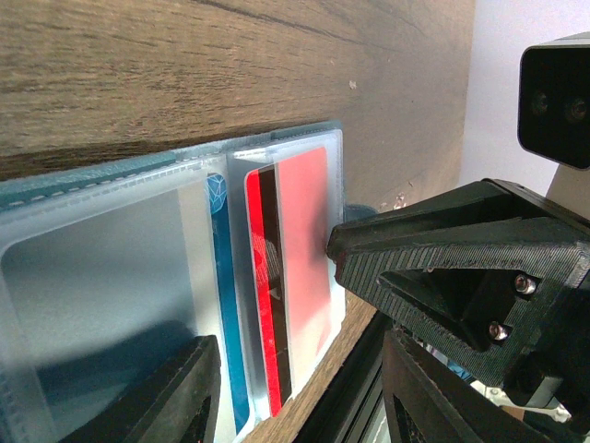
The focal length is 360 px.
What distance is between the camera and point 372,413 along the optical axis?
28.6 centimetres

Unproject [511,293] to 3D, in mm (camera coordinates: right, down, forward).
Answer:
(76, 24, 127)

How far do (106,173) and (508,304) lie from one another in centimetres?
13.2

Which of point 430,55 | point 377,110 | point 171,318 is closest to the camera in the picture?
point 171,318

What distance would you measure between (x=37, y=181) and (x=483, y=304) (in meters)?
0.14

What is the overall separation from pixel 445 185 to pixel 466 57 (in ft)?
0.62

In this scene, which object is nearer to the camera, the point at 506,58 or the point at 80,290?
the point at 80,290

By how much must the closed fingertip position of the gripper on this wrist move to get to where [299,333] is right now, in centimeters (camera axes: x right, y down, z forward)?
(0.0, 0.6, 3.9)

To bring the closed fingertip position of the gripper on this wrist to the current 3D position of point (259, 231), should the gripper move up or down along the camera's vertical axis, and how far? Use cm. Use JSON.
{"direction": "up", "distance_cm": 3.3}

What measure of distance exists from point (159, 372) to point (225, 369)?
0.125ft

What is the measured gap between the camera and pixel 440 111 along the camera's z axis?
38.8 centimetres

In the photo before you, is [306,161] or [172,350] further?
[306,161]

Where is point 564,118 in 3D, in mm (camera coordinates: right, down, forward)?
(98, -39, 131)

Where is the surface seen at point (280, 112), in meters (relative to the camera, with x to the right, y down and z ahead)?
(-0.006, -0.040, 0.129)

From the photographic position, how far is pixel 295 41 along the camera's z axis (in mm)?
131

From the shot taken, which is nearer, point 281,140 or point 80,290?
point 80,290

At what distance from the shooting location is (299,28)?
132 mm

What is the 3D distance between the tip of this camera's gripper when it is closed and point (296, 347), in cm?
3.9

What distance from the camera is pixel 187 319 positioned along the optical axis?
0.293 feet

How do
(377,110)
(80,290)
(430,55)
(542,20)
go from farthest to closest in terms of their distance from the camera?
(542,20), (430,55), (377,110), (80,290)

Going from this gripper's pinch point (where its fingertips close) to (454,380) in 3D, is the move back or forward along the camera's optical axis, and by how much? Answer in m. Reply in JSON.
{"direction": "back", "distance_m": 0.029}

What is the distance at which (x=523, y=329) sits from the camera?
0.13 meters

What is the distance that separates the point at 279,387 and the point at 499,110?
2.078 ft

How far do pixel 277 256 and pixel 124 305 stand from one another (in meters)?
0.05

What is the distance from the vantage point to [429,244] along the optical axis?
124 mm

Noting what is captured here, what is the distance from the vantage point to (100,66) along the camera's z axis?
2.81 inches

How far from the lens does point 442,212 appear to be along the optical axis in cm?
14.8
